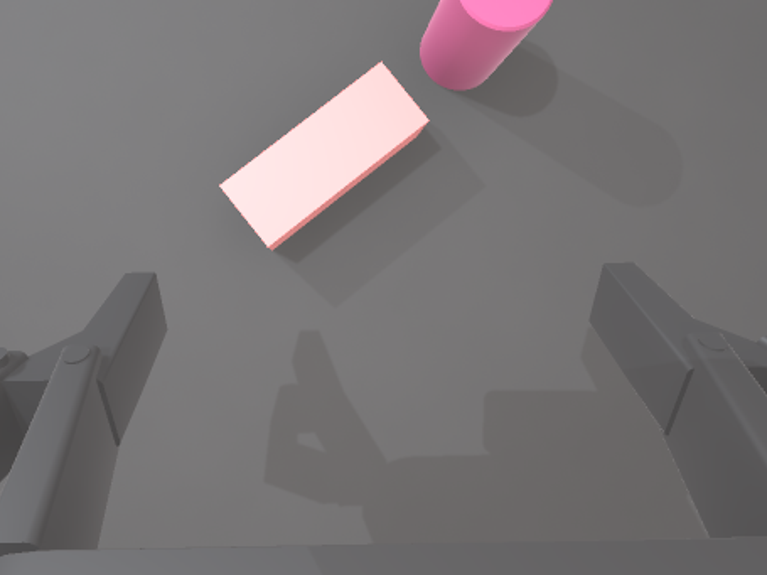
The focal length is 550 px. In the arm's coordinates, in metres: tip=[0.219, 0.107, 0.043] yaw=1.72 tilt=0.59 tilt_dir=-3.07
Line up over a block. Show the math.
Block: pixel (326, 155)
Spot straight below the gripper: (348, 289)
Error right in the picture ≈ -0.010 m
Error up in the picture ≈ 0.050 m
Picture right, in the arm's axes = (cos(yaw), sin(yaw)) = (cos(1.72), sin(1.72)) = (-0.149, 0.989)
Picture up, in the arm's axes = (-sin(yaw), cos(yaw)) = (-0.989, -0.149)
Move = error right * picture right + error up * picture up = -0.010 * (-0.149, 0.989) + 0.050 * (-0.989, -0.149) = (-0.048, -0.017) m
Goal = tip + move = (0.219, 0.107) + (-0.048, -0.017) = (0.171, 0.090) m
Distance to move = sqrt((-0.048)^2 + (-0.017)^2) = 0.051 m
Lined up to begin with (within 0.02 m)? 0.051 >= 0.02, so no
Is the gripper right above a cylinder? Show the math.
Cylinder: pixel (486, 10)
Spot straight below the gripper: (348, 289)
Error right in the picture ≈ 0.042 m
Error up in the picture ≈ 0.090 m
Picture right, in the arm's axes = (cos(yaw), sin(yaw)) = (cos(1.72), sin(1.72)) = (-0.149, 0.989)
Picture up, in the arm's axes = (-sin(yaw), cos(yaw)) = (-0.989, -0.149)
Move = error right * picture right + error up * picture up = 0.042 * (-0.149, 0.989) + 0.090 * (-0.989, -0.149) = (-0.095, 0.028) m
Goal = tip + move = (0.219, 0.107) + (-0.095, 0.028) = (0.124, 0.135) m
Distance to move = sqrt((-0.095)^2 + 0.028^2) = 0.099 m
Lined up (within 0.02 m)? 0.099 >= 0.02, so no
